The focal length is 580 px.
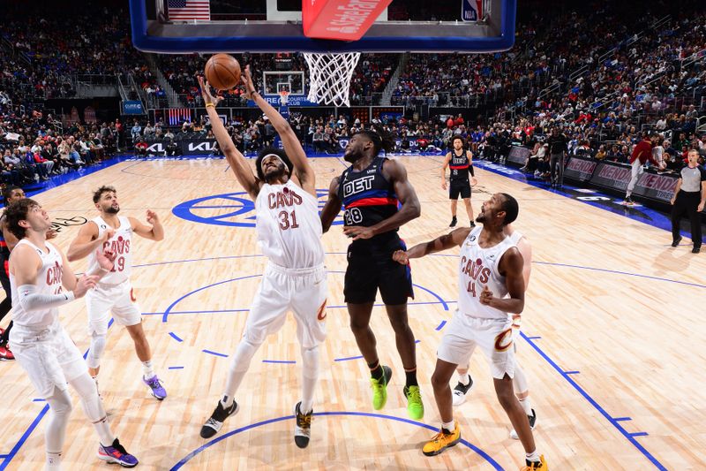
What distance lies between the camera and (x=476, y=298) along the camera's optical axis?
148 inches

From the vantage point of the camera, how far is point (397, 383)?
515 cm

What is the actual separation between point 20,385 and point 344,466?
10.2 feet

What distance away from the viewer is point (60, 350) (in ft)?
12.0

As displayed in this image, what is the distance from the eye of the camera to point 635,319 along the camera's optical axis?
6.64 meters

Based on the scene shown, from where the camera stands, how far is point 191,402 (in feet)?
15.9

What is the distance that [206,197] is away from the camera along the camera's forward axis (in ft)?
49.5

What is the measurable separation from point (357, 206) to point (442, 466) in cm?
191

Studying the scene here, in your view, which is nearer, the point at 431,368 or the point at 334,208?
the point at 334,208

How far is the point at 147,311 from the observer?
275 inches

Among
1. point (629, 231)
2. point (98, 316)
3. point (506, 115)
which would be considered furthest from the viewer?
point (506, 115)

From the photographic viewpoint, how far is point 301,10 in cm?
789

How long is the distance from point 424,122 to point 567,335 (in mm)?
25027

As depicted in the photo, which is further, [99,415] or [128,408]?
[128,408]

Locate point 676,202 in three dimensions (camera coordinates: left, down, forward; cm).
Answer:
(-525, -53, 945)

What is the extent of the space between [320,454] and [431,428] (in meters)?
0.90

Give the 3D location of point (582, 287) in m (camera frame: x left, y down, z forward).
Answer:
(-3.07, 0.70, 7.80)

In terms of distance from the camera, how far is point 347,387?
16.7 feet

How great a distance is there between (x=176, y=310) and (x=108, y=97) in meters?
27.6

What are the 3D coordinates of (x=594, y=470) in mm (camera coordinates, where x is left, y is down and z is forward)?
(-1615, 1571, 3891)

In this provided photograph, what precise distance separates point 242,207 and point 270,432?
32.4 ft

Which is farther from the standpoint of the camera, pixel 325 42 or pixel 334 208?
pixel 325 42

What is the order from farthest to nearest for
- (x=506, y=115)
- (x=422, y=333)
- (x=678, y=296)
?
(x=506, y=115) → (x=678, y=296) → (x=422, y=333)
